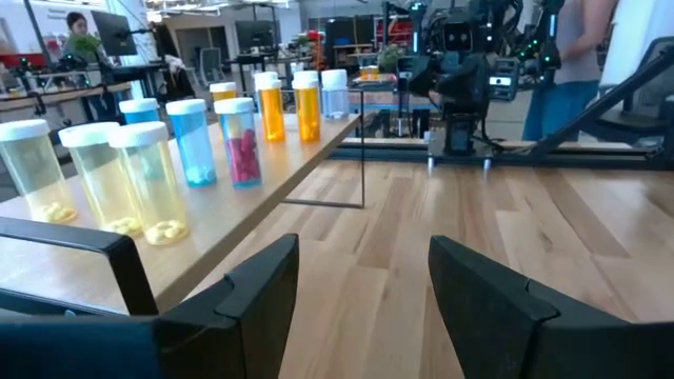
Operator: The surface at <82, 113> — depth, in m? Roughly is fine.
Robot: It's about 3.35 m away.
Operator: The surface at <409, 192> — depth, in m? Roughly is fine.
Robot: It's about 0.59 m away.
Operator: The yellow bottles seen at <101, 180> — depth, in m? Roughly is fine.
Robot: It's about 0.18 m away.
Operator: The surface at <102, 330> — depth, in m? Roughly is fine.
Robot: It's about 0.03 m away.
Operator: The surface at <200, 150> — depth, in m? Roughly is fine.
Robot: It's about 0.26 m away.
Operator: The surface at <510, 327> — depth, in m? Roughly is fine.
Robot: It's about 0.07 m away.
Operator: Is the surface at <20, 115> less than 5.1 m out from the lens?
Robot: yes
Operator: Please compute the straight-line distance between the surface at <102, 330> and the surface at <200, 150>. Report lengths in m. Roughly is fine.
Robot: Straight line: 0.25 m.
